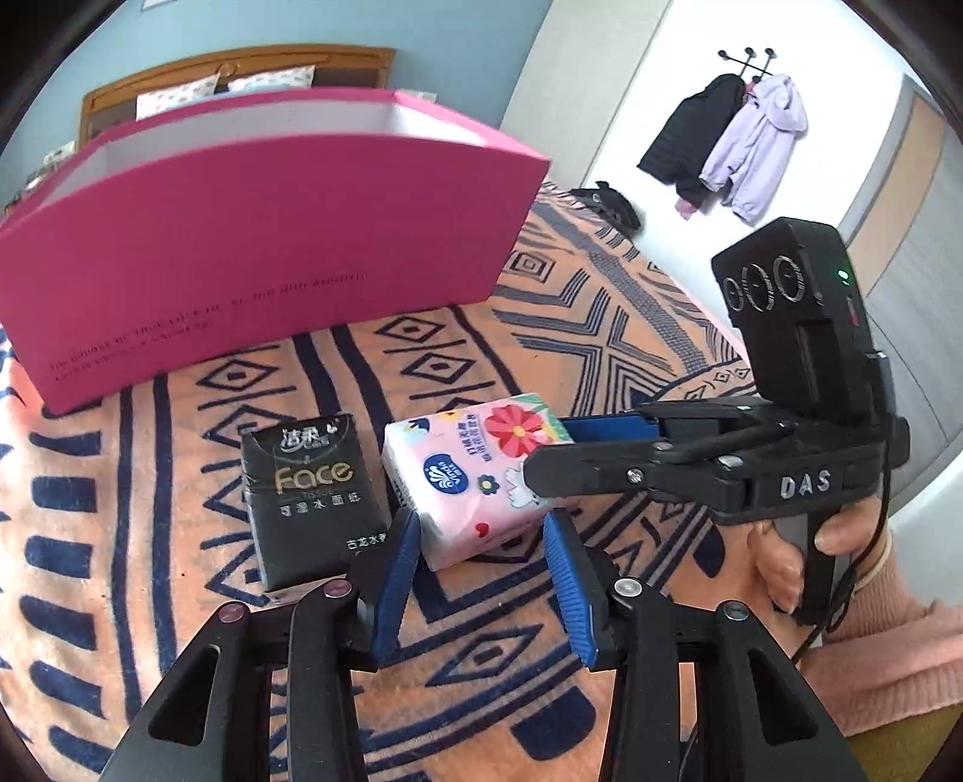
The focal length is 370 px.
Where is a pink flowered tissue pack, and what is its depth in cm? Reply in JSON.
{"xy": [475, 474], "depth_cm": 12.3}
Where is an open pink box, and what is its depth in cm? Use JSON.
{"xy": [259, 240], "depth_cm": 11.8}
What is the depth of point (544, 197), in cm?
44.3
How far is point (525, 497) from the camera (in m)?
0.124
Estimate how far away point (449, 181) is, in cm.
14.6
